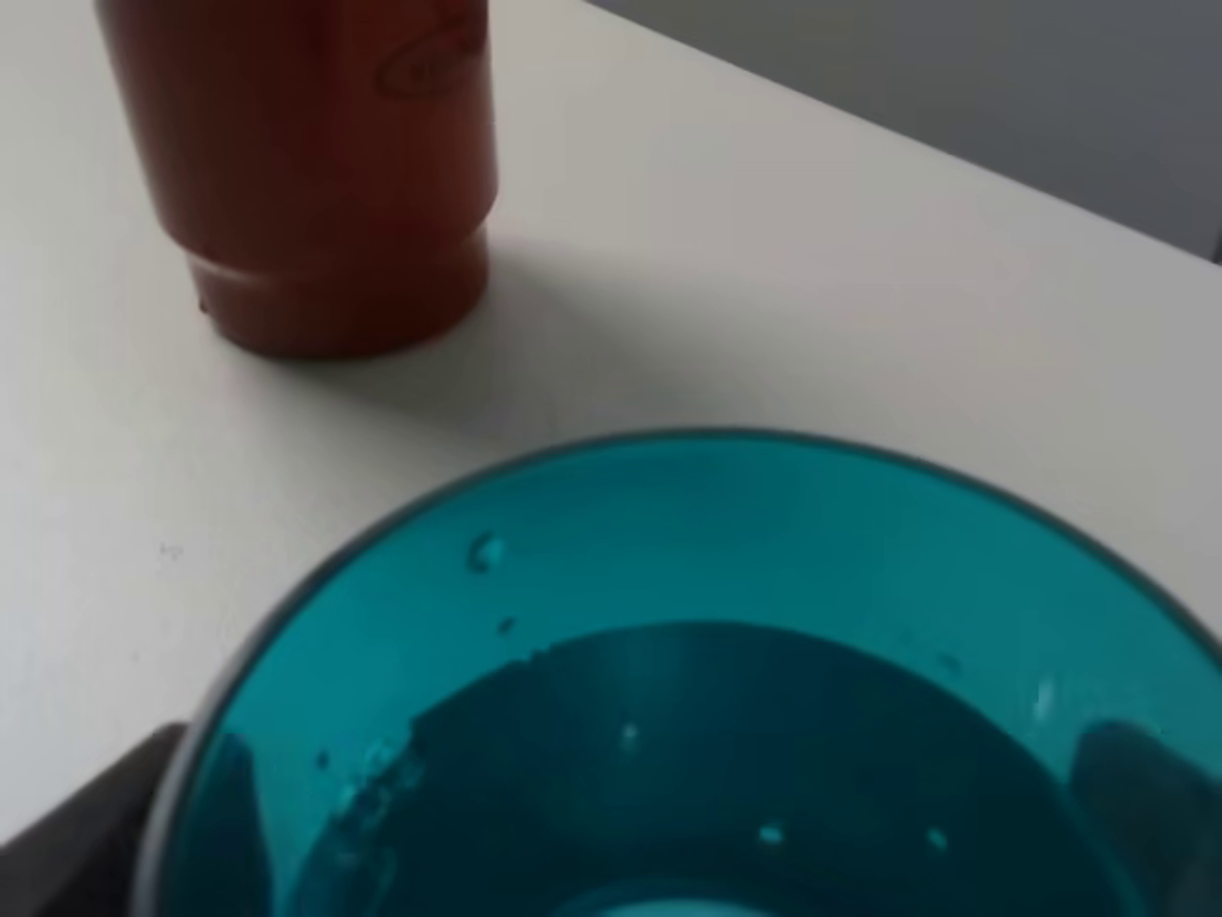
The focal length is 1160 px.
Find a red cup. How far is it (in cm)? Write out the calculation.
Position in the image: (306, 153)
Edges: (147, 179), (497, 179)
Size in pixels = 497 − 147 = 350 px
Actual size ≈ 7.2 cm
Distance = focal length × actual size ÷ size in pixels = 1160 × 7.2 ÷ 350 = 23.9 cm
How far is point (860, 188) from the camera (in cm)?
32.6
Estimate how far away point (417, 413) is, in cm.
25.2
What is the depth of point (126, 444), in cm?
24.2
